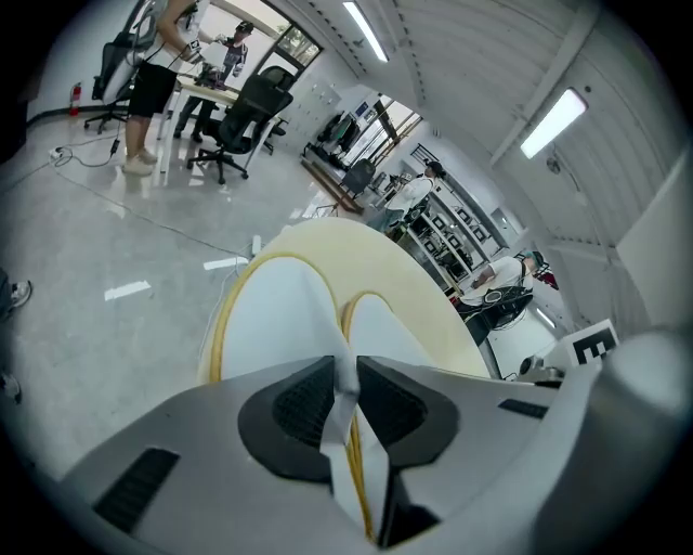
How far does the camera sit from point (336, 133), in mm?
3654 millimetres
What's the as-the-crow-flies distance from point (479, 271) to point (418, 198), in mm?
2071 millimetres
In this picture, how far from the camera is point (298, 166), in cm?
308.8 centimetres
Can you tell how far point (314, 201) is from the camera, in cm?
244.6 centimetres
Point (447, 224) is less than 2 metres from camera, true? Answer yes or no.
No
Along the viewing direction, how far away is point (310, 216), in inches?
80.1 inches
